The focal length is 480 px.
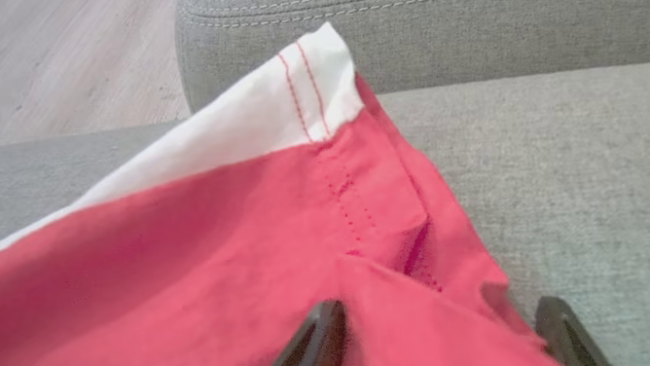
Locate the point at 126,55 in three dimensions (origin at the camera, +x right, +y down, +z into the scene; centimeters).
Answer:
(-36.6, -23.3, 106.8)

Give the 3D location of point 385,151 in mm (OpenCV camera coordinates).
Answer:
(16, -8, 130)

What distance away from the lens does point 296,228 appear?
0.128 m

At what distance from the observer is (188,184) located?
139 mm

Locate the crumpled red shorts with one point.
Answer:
(100, 306)

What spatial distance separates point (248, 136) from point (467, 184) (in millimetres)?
61

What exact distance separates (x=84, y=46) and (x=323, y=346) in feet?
3.952

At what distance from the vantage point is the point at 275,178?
13.9 cm

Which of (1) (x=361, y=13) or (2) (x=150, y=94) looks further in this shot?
(2) (x=150, y=94)

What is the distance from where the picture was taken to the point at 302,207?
13.1 cm

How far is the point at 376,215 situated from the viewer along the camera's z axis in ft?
0.391

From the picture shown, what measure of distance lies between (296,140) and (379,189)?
1.17 inches

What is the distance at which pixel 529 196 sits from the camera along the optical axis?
114 mm

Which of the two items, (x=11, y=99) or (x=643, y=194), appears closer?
(x=643, y=194)

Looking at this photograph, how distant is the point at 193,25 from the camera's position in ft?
1.100

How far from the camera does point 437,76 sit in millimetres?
280
